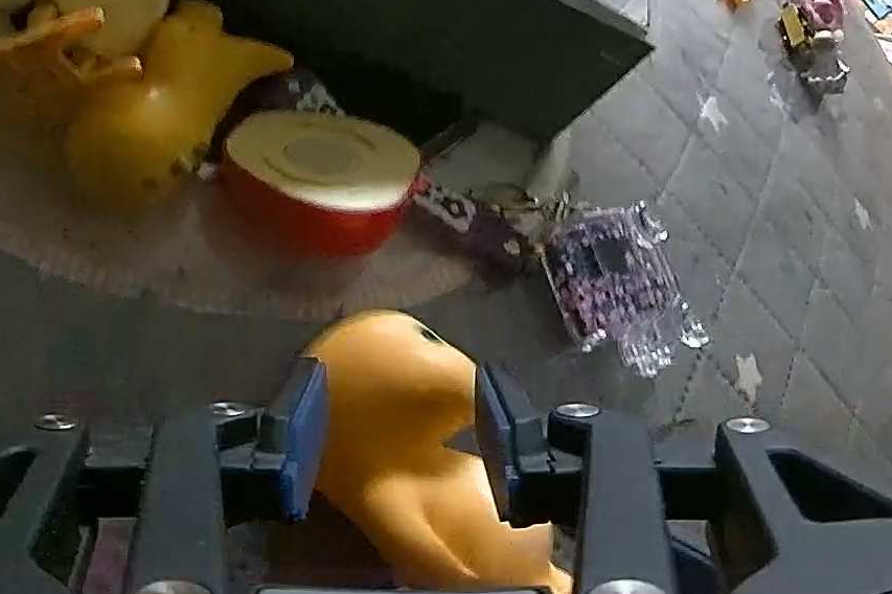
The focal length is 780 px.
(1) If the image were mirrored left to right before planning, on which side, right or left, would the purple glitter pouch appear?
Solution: Left.
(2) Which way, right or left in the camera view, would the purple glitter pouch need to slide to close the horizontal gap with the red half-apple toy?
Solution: Left.
